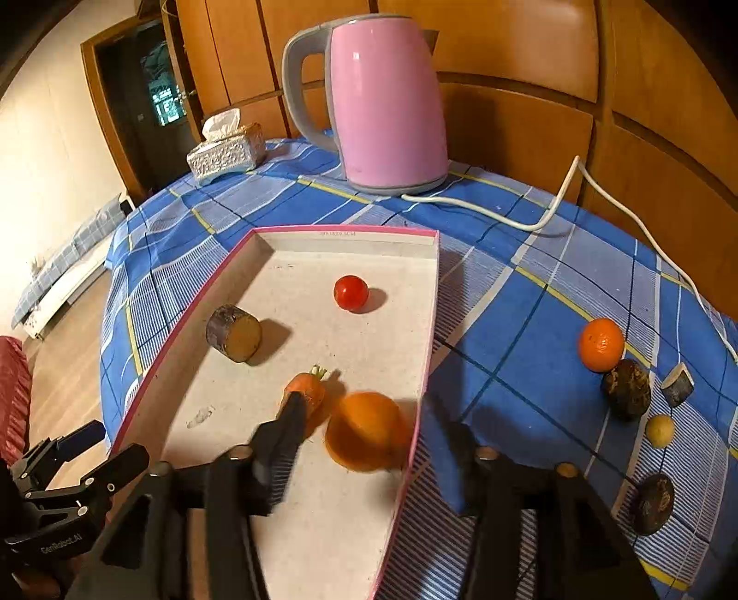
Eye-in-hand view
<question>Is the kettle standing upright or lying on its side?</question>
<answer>Standing upright</answer>
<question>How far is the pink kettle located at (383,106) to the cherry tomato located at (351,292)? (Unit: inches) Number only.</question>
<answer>8.7</answer>
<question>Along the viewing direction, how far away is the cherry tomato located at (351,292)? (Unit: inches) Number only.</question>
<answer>7.9</answer>
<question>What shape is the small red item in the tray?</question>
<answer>Round</answer>
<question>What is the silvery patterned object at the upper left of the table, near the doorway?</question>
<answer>It is a tissue box with a tissue sticking out of the top.</answer>
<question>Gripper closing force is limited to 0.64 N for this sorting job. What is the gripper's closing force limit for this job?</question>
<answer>0.64 N</answer>
